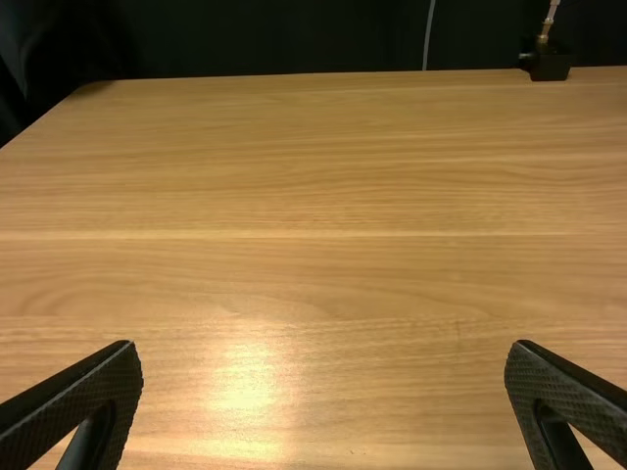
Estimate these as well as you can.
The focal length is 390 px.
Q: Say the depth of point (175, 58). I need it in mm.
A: approx. 613 mm
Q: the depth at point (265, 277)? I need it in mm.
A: approx. 283 mm
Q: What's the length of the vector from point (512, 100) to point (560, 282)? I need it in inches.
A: approx. 11.9 in
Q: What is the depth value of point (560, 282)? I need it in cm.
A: approx. 26.4 cm
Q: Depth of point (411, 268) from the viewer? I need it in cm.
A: approx. 28.1 cm
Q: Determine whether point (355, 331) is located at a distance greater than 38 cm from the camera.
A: no
